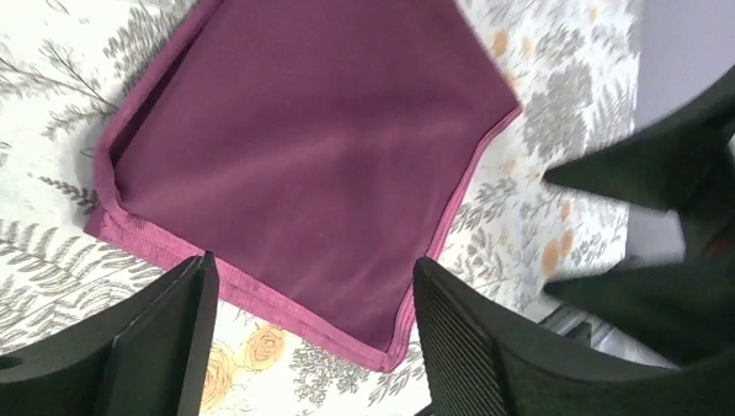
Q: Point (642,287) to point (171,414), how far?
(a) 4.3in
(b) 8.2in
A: b
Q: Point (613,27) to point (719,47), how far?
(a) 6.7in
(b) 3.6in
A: a
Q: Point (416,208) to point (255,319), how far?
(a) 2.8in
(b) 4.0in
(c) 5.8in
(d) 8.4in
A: c
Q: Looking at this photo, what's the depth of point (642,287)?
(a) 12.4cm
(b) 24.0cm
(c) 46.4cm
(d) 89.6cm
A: b
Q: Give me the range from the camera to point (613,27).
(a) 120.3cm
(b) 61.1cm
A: b
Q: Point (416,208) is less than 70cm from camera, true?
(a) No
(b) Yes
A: b
